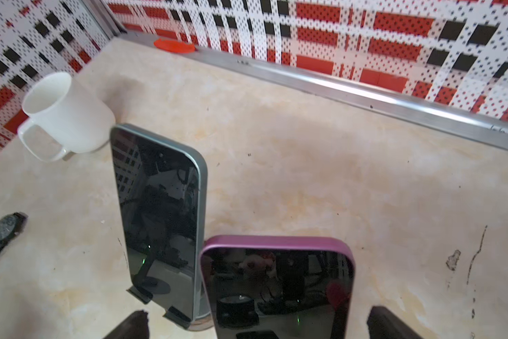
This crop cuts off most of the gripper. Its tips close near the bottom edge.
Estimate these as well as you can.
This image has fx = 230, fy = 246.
- If the end effector should aim straight at the pink-edged phone at x=275, y=281, what in-plane move is needed?
- right by 8 mm; up by 8 mm
- How much approach distance remains between the fingertips and the pink-edged phone at x=275, y=281?
- ~17 mm
